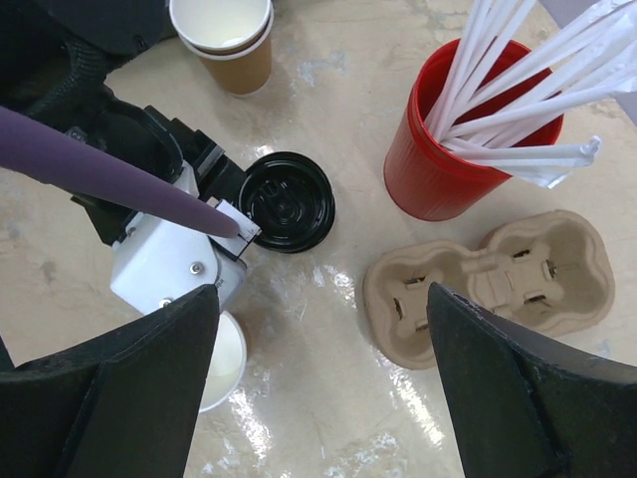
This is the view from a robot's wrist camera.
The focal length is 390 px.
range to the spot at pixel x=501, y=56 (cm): 29
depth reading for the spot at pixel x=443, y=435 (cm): 38
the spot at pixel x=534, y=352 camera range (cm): 8
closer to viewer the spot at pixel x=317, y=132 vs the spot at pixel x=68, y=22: spot at pixel x=68, y=22
